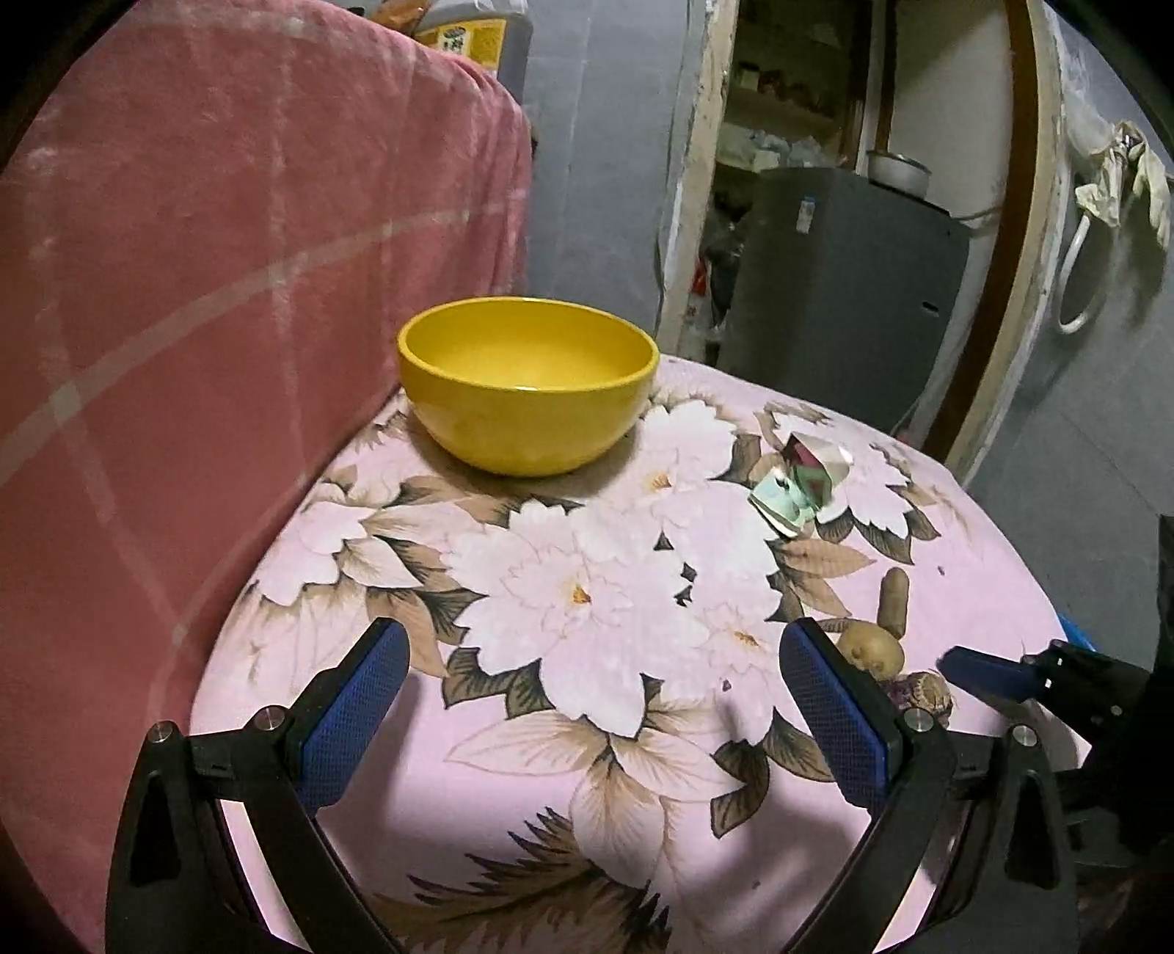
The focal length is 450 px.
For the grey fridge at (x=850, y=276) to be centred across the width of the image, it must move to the left.
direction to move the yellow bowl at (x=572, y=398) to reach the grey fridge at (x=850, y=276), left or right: right
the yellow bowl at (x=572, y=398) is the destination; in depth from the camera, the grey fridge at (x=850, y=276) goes closer
